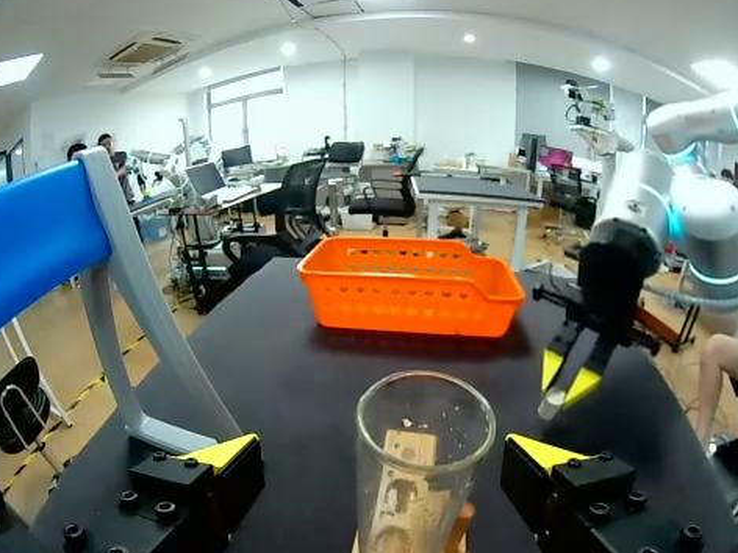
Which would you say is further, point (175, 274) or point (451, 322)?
point (175, 274)

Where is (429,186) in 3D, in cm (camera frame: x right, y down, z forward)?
(33.2, -51.0, 179.9)

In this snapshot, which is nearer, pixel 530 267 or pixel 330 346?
pixel 330 346

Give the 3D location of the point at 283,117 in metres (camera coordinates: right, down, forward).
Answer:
(-1.430, -2.711, 5.031)

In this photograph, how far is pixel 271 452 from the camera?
26.0 cm

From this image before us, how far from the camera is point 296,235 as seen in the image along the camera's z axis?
1.622 m

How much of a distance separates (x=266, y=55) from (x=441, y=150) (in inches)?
120.02

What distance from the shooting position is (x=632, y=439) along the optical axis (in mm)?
231

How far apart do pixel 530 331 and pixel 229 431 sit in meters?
0.401

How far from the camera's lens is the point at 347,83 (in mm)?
4674

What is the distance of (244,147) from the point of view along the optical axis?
521.2 cm

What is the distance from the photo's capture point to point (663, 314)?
195.1 cm

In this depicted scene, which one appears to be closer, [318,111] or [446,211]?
[446,211]

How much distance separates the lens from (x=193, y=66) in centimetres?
352.0

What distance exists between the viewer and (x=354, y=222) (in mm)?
3630

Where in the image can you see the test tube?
(422, 445)

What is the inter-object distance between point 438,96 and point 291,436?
5.290 m

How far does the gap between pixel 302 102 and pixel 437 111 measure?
2.149m
